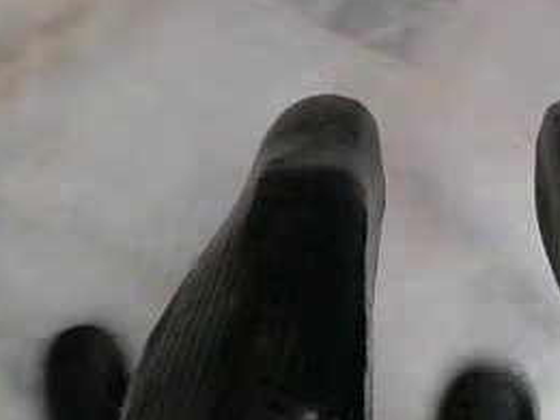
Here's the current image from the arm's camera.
Q1. Give me the depth of pixel [530, 70]. (in cm)
A1. That's 66.4 cm.

Q2. Roughly how far is pixel [494, 50] from pixel [464, 80] in the actual scene? (in cm)
A2. About 3.5 cm.

Q3. Let me know the depth of pixel [24, 115]. (in cm)
A3. Maybe 71.8 cm.

Q4. What's the range from the camera to pixel [485, 50]? (in cm)
A4. Maybe 67.1 cm.

